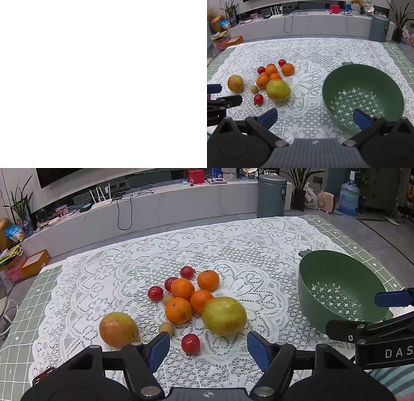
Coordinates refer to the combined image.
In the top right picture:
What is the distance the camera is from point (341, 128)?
206 millimetres

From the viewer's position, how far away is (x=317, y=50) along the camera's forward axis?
0.518m

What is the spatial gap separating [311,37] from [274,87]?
1433 millimetres

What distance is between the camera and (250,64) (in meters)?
0.484

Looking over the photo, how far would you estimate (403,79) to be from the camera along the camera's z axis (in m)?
0.353

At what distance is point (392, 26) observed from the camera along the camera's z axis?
125.6 cm

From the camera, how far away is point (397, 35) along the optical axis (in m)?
1.381

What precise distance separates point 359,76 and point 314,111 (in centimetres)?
15.8

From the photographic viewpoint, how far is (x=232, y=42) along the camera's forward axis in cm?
157.4

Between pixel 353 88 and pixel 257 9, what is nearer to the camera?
pixel 353 88

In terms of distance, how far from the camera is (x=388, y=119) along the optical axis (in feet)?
0.772

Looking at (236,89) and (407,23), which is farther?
(407,23)

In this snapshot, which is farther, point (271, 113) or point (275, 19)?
point (275, 19)

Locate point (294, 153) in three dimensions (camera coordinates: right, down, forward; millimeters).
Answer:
(-8, 32, 48)

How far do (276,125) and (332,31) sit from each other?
155.9 cm

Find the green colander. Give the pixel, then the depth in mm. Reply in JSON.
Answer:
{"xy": [362, 73], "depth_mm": 307}

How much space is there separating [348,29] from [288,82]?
1462 millimetres

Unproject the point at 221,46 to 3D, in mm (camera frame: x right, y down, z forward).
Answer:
(-1664, -683, 1619)
